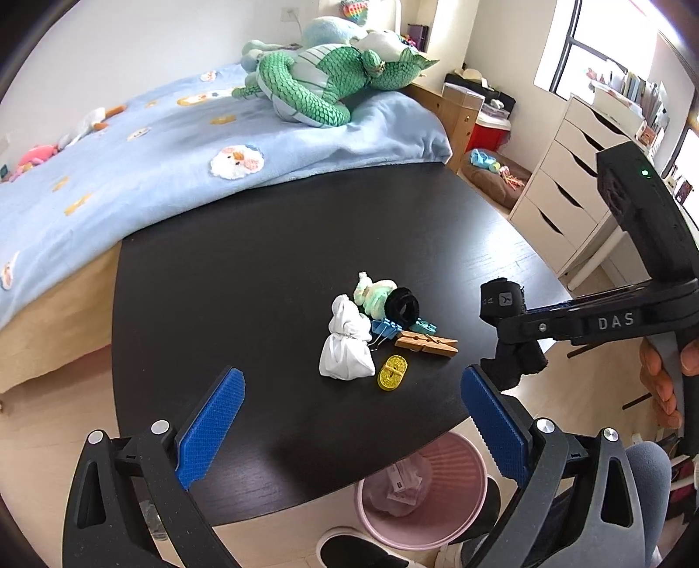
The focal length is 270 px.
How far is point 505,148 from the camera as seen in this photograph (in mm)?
1351

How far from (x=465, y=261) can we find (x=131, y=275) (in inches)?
16.95

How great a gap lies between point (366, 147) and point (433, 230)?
19.1 cm

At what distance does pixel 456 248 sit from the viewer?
333 mm

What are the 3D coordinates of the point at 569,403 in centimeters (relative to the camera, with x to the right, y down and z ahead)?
(69.2, 34.5, 60.0)

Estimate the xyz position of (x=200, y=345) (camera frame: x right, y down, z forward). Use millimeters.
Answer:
(-145, 47, 223)

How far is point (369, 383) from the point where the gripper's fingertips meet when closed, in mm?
103

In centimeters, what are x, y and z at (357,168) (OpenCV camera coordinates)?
(0.8, -21.6, 41.9)

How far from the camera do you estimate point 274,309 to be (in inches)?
10.04

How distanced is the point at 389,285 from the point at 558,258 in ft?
3.358

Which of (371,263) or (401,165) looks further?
(401,165)

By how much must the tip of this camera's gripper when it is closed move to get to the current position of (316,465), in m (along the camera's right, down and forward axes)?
(-0.029, 0.098, 0.049)

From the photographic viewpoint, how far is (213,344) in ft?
0.740

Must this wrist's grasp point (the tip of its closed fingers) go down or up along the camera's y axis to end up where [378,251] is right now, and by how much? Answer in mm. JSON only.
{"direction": "up", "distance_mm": 87}

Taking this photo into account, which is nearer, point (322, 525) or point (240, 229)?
point (240, 229)

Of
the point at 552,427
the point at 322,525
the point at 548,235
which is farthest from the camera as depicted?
the point at 548,235

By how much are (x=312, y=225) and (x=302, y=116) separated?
0.719ft

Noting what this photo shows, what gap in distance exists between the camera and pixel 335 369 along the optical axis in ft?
0.658

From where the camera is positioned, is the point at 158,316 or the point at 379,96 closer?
the point at 158,316

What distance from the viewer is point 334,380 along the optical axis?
0.222 metres

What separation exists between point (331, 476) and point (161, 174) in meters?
0.449

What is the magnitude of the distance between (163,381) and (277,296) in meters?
0.145

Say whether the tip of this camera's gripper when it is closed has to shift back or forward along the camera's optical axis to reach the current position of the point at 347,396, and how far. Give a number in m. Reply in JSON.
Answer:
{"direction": "forward", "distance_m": 0.085}

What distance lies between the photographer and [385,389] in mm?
216

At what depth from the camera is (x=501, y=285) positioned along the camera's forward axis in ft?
0.567

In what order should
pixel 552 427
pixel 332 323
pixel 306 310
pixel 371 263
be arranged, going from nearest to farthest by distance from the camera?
pixel 552 427
pixel 332 323
pixel 306 310
pixel 371 263

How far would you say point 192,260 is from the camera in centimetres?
27.7
